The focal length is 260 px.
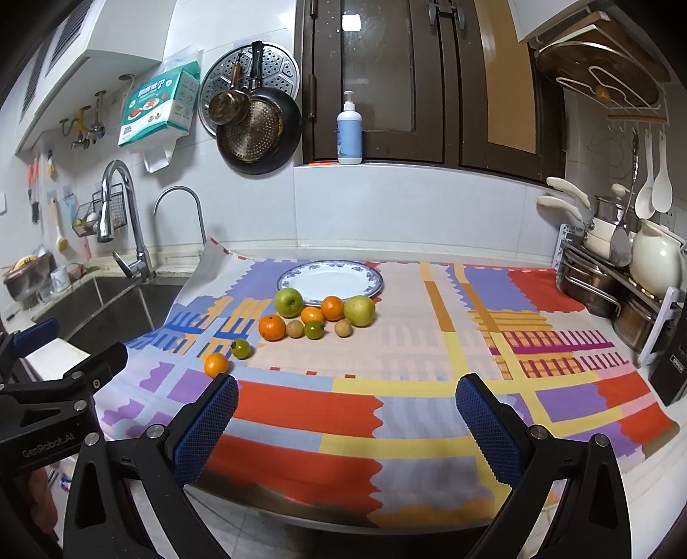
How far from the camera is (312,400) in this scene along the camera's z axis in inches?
11.33

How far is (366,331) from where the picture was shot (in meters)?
0.409

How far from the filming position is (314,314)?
0.411 metres

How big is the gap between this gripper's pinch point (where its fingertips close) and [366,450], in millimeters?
153

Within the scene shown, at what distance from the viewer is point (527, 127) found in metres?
0.492

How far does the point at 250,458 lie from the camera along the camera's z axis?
0.211 meters

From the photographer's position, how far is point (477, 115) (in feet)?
1.656

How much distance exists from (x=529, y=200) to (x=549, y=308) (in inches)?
11.20

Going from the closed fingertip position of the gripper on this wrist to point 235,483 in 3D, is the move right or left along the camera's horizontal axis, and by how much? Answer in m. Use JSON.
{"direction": "left", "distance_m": 0.104}

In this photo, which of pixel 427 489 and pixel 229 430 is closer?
pixel 427 489

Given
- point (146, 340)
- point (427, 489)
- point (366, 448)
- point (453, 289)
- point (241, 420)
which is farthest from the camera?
point (453, 289)

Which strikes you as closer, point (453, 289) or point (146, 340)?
point (146, 340)

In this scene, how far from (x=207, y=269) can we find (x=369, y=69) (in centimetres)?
66.8

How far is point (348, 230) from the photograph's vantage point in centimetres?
63.6

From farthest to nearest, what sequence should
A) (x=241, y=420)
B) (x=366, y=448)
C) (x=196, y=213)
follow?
(x=196, y=213) → (x=241, y=420) → (x=366, y=448)

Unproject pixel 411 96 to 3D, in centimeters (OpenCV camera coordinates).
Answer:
(16.5, -51.3, 52.5)

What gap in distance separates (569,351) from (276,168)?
729 millimetres

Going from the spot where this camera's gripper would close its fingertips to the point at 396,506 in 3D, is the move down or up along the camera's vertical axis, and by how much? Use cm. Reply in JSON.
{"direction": "down", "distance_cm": 14.1}

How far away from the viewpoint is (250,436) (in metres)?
0.237

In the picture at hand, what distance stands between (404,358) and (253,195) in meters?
0.536

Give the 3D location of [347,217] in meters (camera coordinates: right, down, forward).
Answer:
(-0.001, -0.189, 0.620)

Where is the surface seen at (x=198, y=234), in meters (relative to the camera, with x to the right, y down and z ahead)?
(-0.441, -0.181, 0.679)

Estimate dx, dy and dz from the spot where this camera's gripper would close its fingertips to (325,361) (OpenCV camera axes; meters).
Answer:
(-0.031, 0.053, 0.220)

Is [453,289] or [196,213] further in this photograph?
[196,213]

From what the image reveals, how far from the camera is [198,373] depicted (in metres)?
0.316

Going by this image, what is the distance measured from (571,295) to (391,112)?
2.128 feet

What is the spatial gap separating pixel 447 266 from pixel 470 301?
0.527 ft
